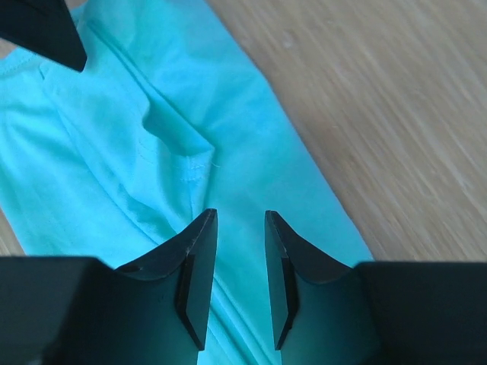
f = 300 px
(1) Which way should the end effector shift to line up with the cloth at (x=115, y=137), left or right?
Solution: left
(2) Project the fingertip-to-cloth at (x=115, y=137) vector onto the approach axis: how long is it? Measure in millimeters. No need to be exact. Digits only.
Solution: 71
